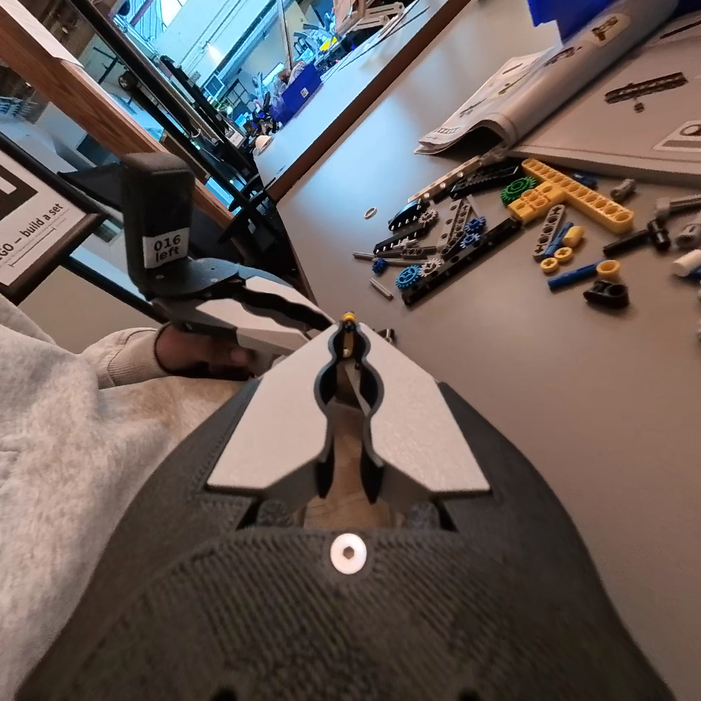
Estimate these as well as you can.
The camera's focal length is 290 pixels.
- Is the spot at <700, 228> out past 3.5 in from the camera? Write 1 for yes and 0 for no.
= 1
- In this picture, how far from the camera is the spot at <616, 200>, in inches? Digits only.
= 6.2
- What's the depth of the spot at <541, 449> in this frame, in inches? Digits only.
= 4.7
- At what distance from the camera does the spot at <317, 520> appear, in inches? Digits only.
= 6.6
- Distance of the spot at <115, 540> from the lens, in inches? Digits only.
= 2.2
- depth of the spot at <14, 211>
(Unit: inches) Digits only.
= 19.4
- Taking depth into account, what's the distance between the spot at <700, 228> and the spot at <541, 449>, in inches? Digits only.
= 4.4
